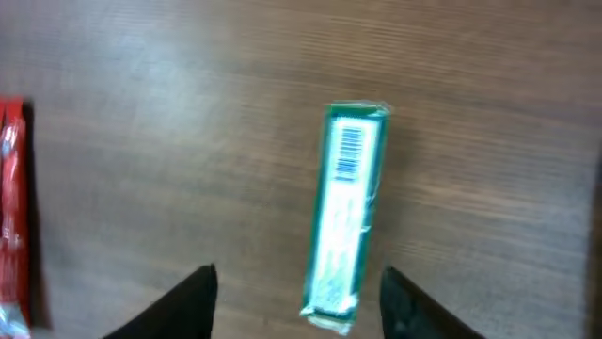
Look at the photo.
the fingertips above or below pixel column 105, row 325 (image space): above
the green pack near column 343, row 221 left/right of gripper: right
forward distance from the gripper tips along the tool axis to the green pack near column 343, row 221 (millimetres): 29
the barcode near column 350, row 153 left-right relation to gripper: right
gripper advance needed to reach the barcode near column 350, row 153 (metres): 0.038
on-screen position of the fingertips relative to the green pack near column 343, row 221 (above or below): below
